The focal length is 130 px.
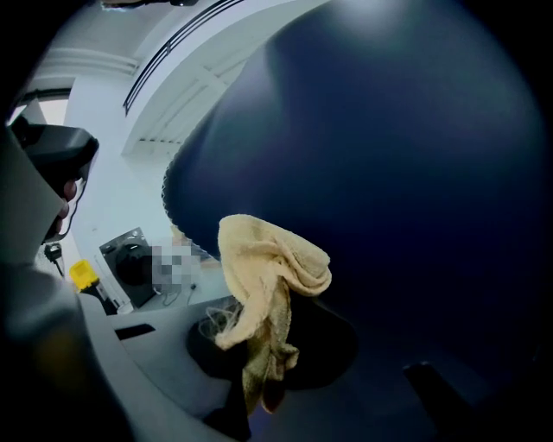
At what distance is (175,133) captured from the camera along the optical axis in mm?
2062

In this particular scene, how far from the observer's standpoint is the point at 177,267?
1.319 m

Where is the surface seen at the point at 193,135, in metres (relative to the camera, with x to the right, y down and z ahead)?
(-0.096, -0.099, 0.117)

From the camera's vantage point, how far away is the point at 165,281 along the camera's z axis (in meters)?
1.140

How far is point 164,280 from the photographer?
1150 mm

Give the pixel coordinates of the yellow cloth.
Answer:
[268,268]

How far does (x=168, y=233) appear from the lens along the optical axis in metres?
2.148

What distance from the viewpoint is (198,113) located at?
6.043 feet

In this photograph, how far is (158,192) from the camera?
2.082 meters

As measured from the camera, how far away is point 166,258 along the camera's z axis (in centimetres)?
125.5

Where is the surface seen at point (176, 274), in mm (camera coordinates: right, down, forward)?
(-1207, 622, 1266)
